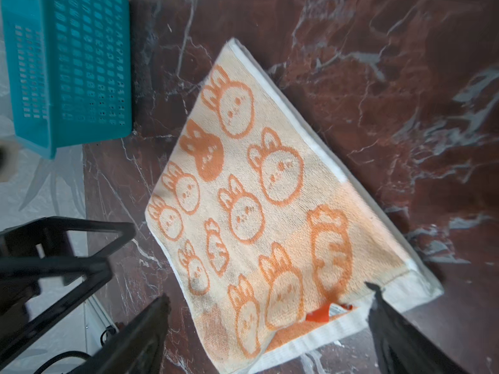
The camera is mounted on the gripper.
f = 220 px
Question: To set a sponge in the same half of the image as the part of the blue basket @ (66, 29), should the robot put it in the left or right half?
Answer: left

Question: Is the right half of the image free of the part of the blue basket @ (66, 29)?
Answer: yes

